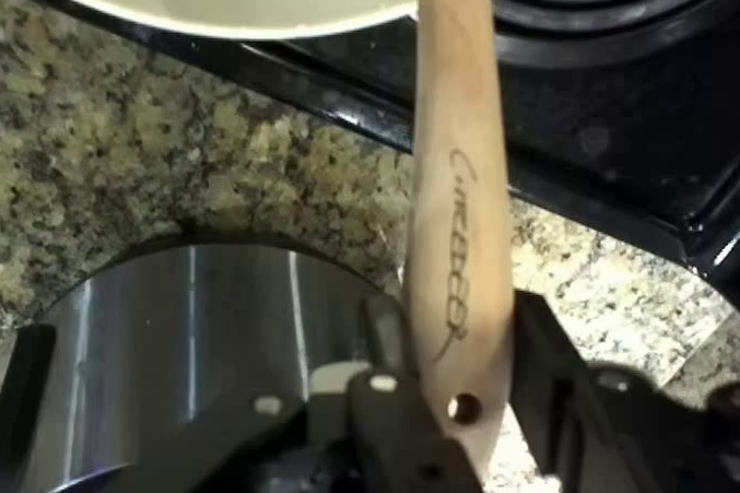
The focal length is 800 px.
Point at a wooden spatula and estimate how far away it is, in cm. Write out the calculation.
Location: (462, 229)
Endpoints: (414, 177), (506, 177)
Apparent size = 506 - 414 = 92 px
Actual size ≈ 1.9 cm
Distance from the camera = focal length · actual size / apparent size = 800 · 1.9 / 92 = 16.5 cm
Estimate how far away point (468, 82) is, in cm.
16.6
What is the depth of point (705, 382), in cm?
51.9
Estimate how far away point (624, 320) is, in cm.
51.0
